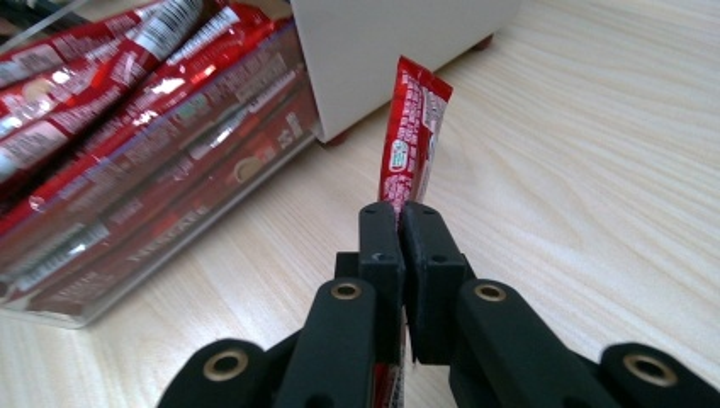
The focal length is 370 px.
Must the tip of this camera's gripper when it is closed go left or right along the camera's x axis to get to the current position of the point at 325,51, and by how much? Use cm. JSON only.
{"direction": "left", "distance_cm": 2.3}

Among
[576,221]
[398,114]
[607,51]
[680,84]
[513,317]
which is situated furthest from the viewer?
[607,51]

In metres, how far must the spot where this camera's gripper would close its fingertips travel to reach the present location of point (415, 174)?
0.024

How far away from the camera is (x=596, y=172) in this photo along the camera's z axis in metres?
0.186

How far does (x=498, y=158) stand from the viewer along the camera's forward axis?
0.646ft

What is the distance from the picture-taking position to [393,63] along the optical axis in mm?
186

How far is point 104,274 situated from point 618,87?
287mm

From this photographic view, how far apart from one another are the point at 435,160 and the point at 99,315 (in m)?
0.180

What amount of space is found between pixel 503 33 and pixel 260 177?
198mm

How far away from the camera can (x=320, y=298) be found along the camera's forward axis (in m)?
0.067

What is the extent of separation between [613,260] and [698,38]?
0.599 feet

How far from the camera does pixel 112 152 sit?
0.418 ft

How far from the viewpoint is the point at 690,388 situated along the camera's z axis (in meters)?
0.050

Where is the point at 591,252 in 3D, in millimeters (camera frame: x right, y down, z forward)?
(104, 22, 164)

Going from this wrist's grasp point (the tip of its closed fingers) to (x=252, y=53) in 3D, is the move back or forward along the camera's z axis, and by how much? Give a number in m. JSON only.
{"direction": "forward", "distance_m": 0.025}

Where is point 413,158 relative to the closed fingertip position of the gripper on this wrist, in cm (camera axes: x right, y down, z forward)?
(0.9, -2.2, 1.3)

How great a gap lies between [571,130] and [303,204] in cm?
15.3

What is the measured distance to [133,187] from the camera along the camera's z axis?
0.140 metres

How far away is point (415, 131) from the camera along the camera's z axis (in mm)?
130

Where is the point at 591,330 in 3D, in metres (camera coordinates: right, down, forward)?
(0.093, 0.051, 0.146)

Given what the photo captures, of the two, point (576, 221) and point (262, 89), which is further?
point (576, 221)

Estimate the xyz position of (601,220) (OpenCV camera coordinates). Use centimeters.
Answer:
(11.3, 0.8, 17.2)

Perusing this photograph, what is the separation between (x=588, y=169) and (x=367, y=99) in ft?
0.389

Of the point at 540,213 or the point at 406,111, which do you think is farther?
the point at 540,213

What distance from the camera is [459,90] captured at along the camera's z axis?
0.229m

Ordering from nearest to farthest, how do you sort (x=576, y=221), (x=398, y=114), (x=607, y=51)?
(x=398, y=114) < (x=576, y=221) < (x=607, y=51)

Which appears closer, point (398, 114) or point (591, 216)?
point (398, 114)
